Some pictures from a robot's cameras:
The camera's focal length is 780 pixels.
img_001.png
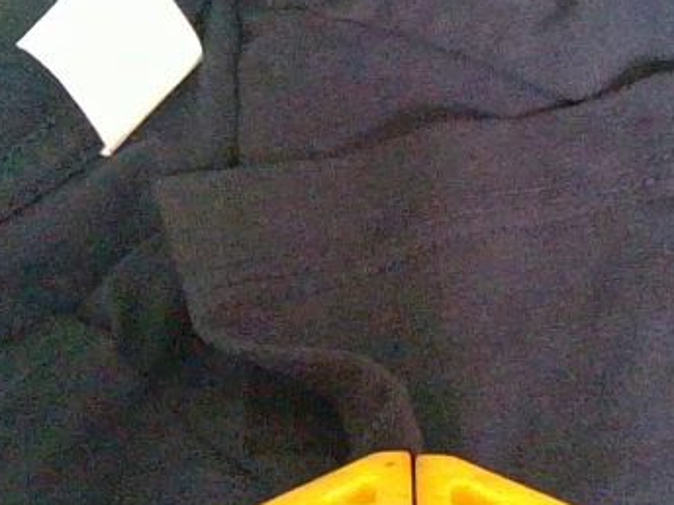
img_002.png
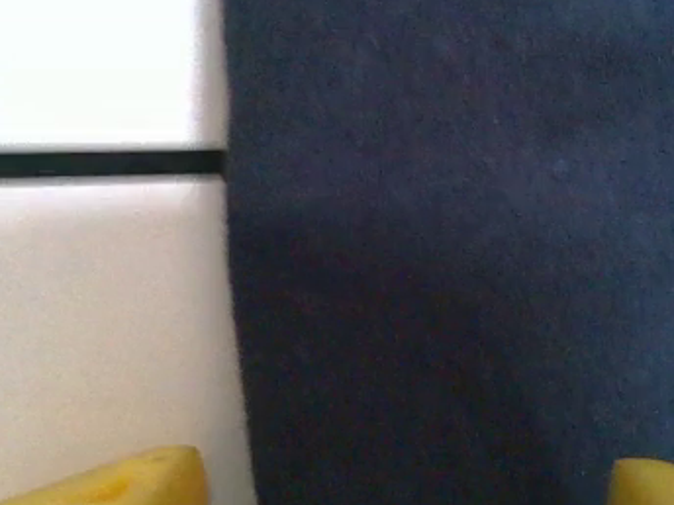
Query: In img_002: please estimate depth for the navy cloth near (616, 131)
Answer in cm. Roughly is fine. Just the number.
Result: 11
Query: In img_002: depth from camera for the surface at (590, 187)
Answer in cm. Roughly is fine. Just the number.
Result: 11
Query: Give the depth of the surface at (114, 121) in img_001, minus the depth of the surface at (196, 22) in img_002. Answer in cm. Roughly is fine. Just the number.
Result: 4
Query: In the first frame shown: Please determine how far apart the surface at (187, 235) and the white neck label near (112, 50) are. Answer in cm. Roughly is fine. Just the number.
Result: 4
